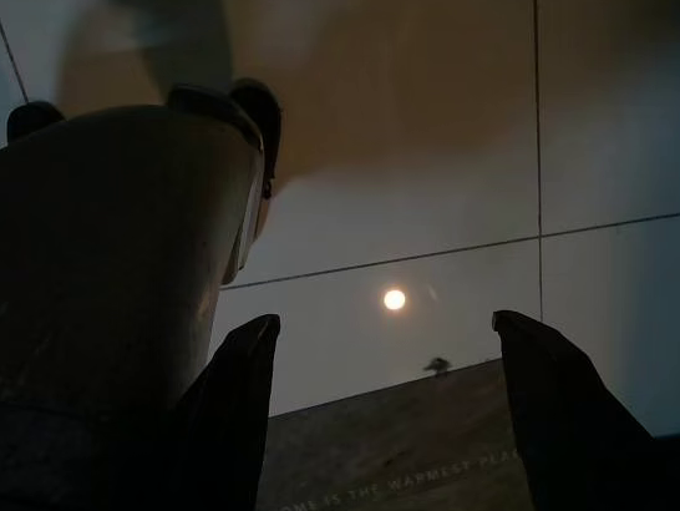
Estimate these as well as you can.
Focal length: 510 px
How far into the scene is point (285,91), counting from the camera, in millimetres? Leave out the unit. 554
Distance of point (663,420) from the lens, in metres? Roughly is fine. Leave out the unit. 0.75
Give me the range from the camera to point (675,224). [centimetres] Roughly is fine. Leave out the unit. 65
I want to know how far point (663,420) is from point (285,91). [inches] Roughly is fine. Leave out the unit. 28
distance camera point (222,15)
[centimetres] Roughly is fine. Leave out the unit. 53
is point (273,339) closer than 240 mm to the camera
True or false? true
